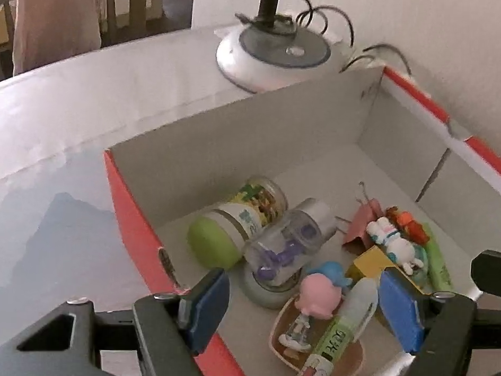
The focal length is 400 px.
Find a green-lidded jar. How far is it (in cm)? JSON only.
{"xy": [219, 233], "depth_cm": 27.9}
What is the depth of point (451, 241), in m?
0.37
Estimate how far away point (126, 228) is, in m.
0.26
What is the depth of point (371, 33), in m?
0.64
